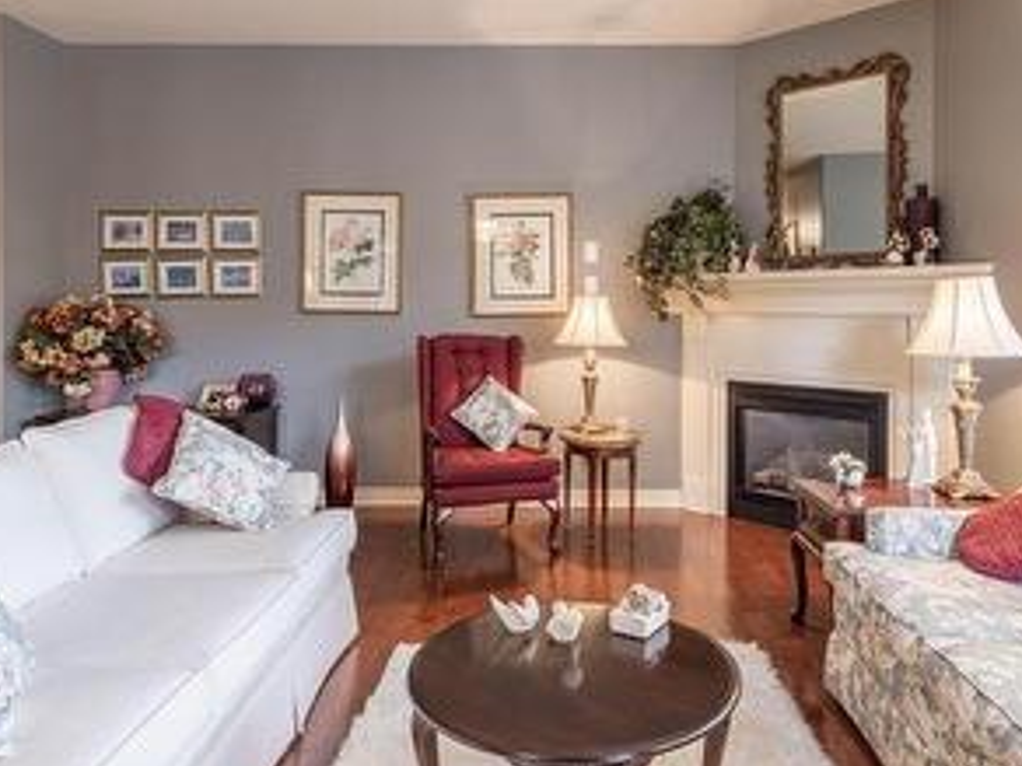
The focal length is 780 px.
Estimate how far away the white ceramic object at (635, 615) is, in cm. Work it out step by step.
Edge pixels: (607, 612), (671, 611)
True size ≈ 16.0 cm
Size in pixels = sqrt((671 - 607)^2 + (612 - 611)^2) = 64 px
Distance = focal length * true size / size in pixels = 780 * 16.0 / 64 = 195.0 cm
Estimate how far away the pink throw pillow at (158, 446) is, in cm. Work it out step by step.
Edge pixels: (162, 395), (142, 485)
True size ≈ 30.9 cm
Size in pixels = sqrt((162 - 142)^2 + (485 - 395)^2) = 92 px
Distance = focal length * true size / size in pixels = 780 * 30.9 / 92 = 262.0 cm
